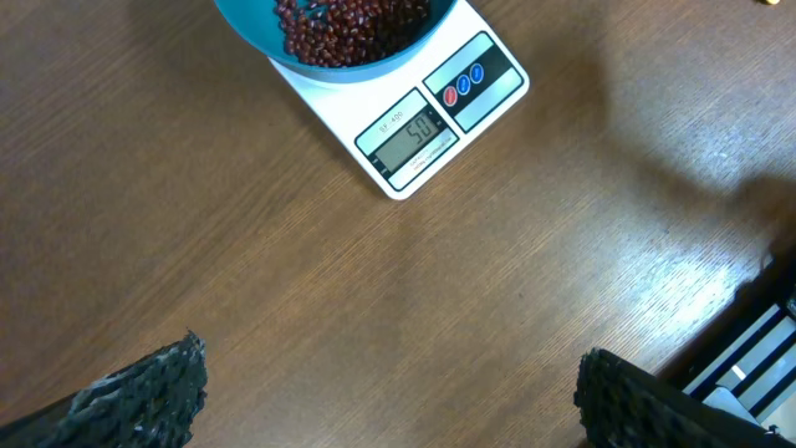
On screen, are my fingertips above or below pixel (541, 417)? Above
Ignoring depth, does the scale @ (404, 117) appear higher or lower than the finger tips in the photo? Higher
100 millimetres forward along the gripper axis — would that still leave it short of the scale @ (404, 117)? Yes
